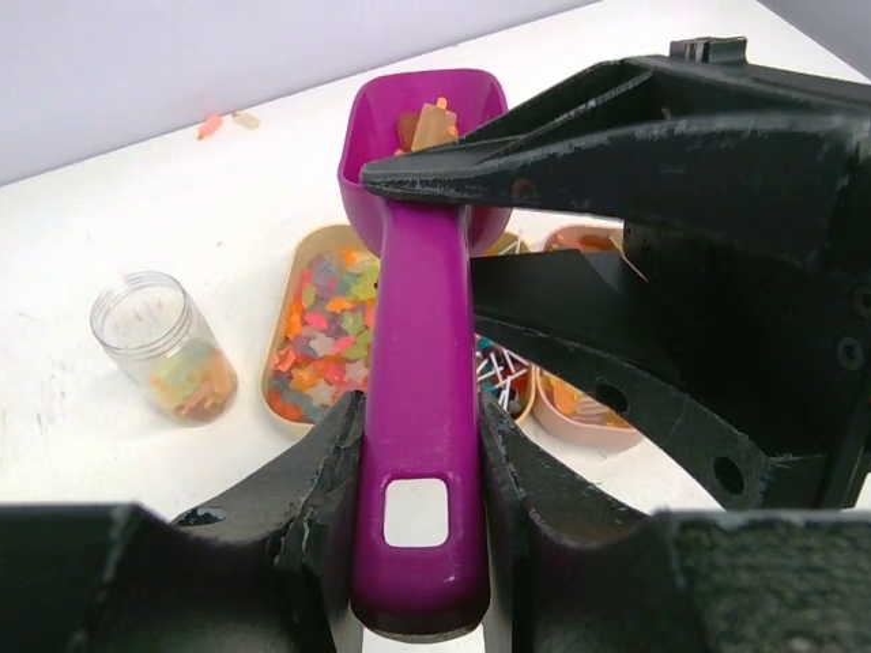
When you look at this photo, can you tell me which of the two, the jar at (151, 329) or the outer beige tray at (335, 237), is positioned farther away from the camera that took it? The outer beige tray
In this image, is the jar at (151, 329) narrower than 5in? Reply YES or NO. YES
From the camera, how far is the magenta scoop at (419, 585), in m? 0.092m
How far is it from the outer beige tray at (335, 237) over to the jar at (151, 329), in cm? 19.1cm
